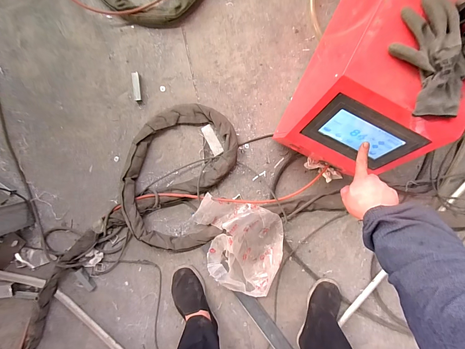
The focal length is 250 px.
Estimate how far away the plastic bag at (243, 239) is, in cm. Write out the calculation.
Opposite edges: (192, 219), (283, 247)
Physical size ≈ 30.4 cm
Size in pixels = √((283 - 192)² + (247 - 219)²) = 95 px
Depth = focal length · physical size / size in pixels = 250 · 30.4 / 95 = 80.0 cm
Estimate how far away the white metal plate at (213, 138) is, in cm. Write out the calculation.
Opposite edges: (204, 125), (219, 154)
Physical size ≈ 10.4 cm
Size in pixels = √((219 - 204)² + (154 - 125)²) = 33 px
Depth = focal length · physical size / size in pixels = 250 · 10.4 / 33 = 78.8 cm
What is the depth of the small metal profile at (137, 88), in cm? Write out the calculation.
Opposite edges: (135, 71), (138, 101)
Physical size ≈ 9.2 cm
Size in pixels = √((138 - 135)² + (101 - 71)²) = 30 px
Depth = focal length · physical size / size in pixels = 250 · 9.2 / 30 = 76.7 cm
